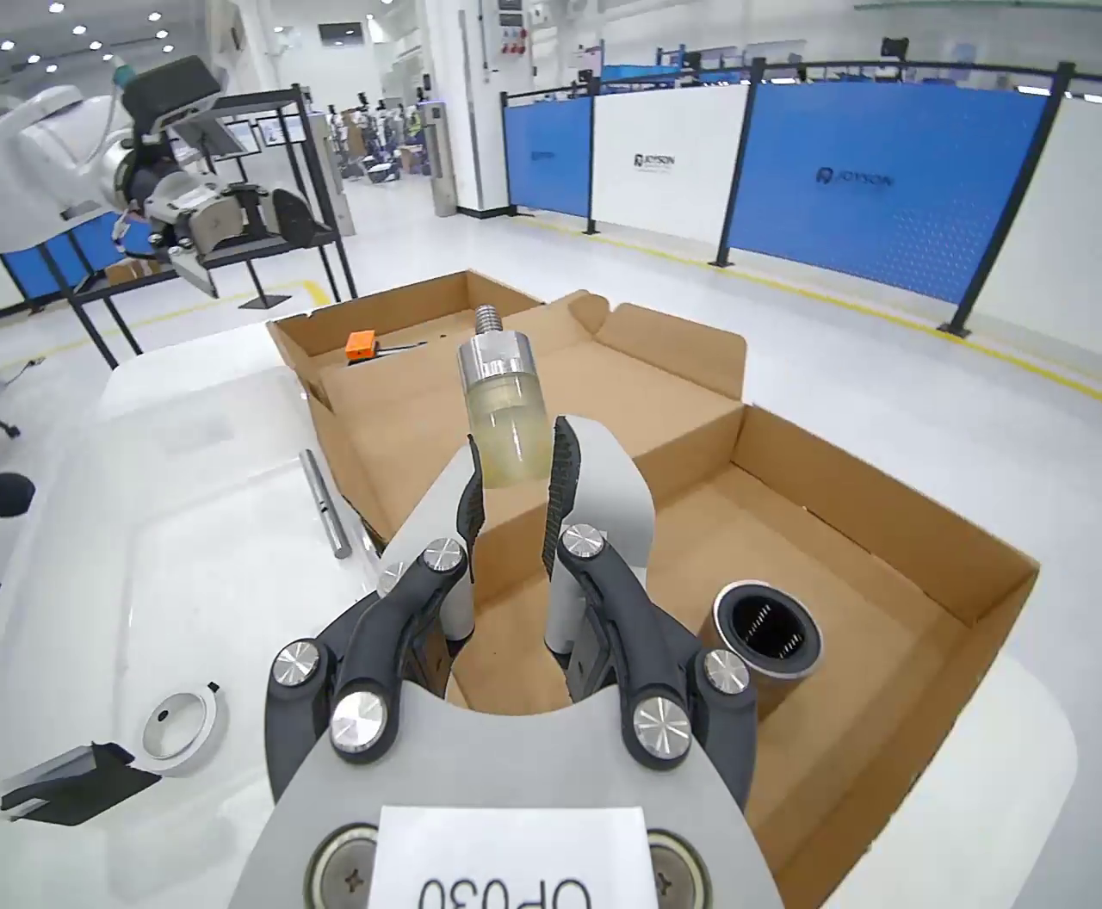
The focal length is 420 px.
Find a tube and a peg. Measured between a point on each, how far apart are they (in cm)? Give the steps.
Tube: pixel (766, 636), depth ≈ 21.6 cm
Peg: pixel (503, 398), depth ≈ 12.0 cm
Gap across the image ≈ 17.5 cm
Depth gap = 21.6 - 12.0 = 9.6 cm
Total distance = √(gap across the image² + depth gap²) = √(17.5² + 9.6²) = 20.0 cm
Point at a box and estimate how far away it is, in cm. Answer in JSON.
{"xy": [876, 515], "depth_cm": 29.0}
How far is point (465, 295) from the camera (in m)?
0.70
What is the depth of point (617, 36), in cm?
406.6
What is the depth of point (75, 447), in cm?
32.9
